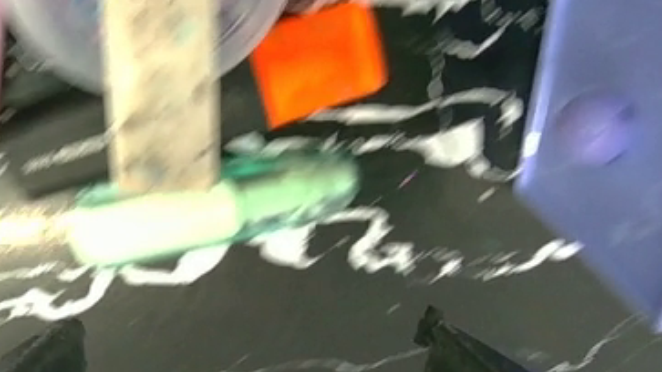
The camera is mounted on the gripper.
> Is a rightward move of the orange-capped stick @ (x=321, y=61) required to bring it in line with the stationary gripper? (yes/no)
No.
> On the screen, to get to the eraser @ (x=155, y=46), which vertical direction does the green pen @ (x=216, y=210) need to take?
Up.
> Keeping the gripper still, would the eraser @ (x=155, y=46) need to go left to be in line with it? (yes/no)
No.
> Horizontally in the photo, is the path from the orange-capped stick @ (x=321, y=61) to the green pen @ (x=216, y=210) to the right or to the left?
Left.
